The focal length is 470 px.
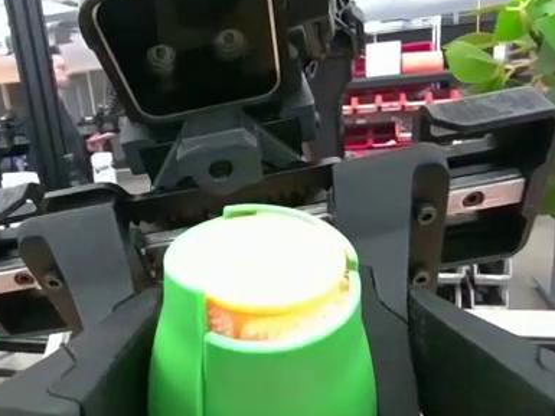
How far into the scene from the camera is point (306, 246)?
80 mm

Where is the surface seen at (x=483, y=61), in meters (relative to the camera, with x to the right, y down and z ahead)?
(0.124, -0.089, 0.298)

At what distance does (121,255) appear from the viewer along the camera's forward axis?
11.6 cm

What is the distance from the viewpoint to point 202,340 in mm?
67

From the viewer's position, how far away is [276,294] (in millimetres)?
68

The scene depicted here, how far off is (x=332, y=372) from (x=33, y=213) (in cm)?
9.8

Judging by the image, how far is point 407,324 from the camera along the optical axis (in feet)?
0.33

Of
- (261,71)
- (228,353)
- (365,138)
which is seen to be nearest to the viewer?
(228,353)

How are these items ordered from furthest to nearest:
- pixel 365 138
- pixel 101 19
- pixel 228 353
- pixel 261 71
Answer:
pixel 365 138
pixel 261 71
pixel 101 19
pixel 228 353

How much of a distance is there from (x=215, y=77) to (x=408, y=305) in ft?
0.27

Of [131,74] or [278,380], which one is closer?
[278,380]

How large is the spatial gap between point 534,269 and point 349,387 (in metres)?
2.94

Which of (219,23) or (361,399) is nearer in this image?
(361,399)

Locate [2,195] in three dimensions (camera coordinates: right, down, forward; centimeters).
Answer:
(-8.1, -0.4, 13.0)

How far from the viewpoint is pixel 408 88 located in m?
2.01

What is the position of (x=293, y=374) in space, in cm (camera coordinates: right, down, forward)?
(0.2, 2.5, 6.8)

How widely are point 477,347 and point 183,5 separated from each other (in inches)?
3.96

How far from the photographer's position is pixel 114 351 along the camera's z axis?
0.07m

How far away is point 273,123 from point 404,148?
41 mm

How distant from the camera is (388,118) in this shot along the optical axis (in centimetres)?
206.5

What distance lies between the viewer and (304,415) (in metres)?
0.07

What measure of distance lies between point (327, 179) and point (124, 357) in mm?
82

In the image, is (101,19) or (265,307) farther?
(101,19)
